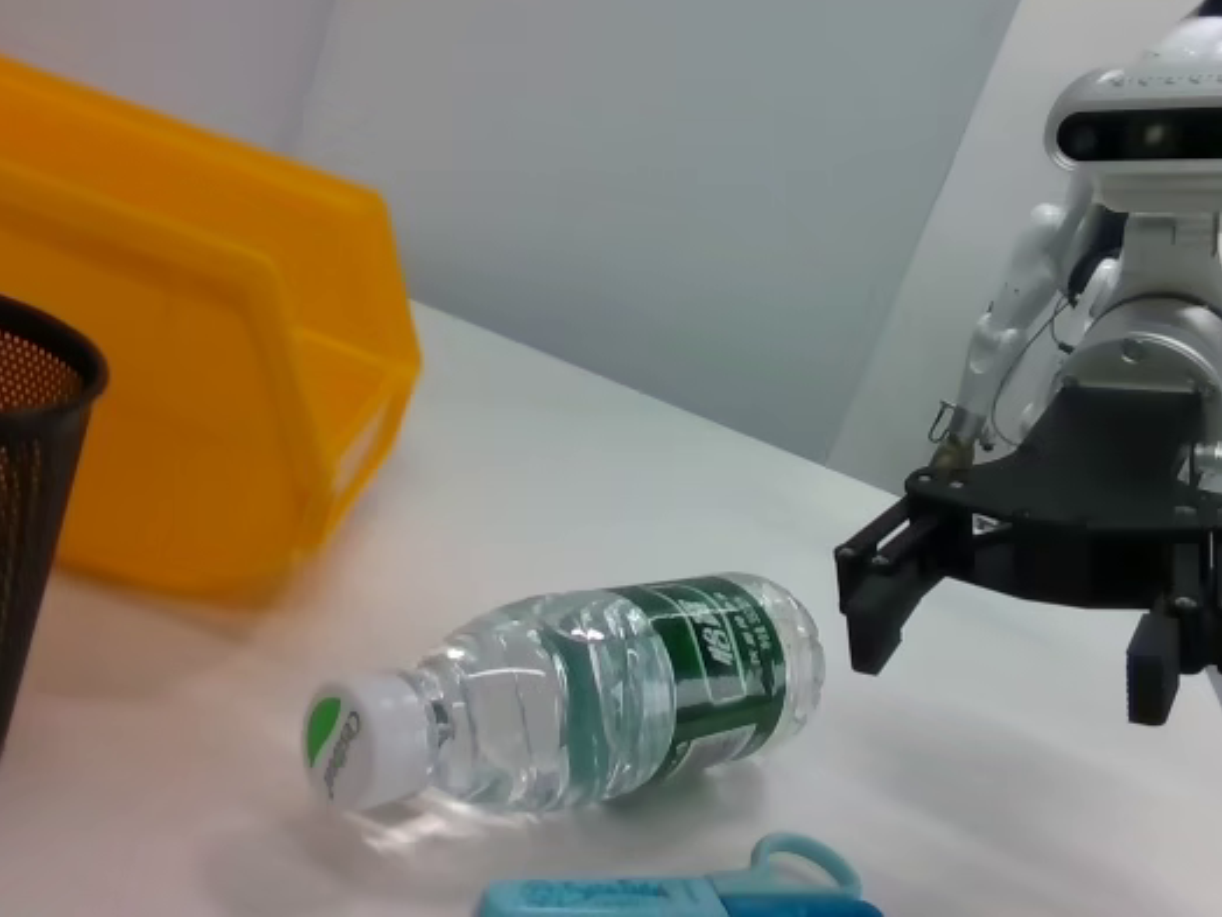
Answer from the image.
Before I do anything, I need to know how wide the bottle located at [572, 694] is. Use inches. 2.3 in.
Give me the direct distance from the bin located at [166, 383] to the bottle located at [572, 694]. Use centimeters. 15.0 cm.
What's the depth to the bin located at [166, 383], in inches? 16.5 in.
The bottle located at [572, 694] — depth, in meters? 0.387 m.
